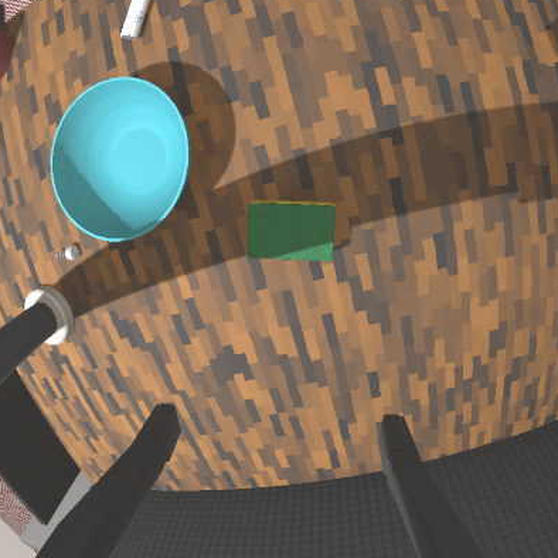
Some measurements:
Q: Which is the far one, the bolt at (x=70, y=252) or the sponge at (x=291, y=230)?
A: The bolt.
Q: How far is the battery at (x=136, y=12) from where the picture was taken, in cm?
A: 30.5 cm.
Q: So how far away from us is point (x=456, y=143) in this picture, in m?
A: 0.339 m.
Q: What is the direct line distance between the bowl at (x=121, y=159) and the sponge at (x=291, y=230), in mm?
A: 224 mm.
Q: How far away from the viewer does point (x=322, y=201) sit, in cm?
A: 37.8 cm.
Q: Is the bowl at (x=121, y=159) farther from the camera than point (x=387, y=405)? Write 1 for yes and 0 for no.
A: 0
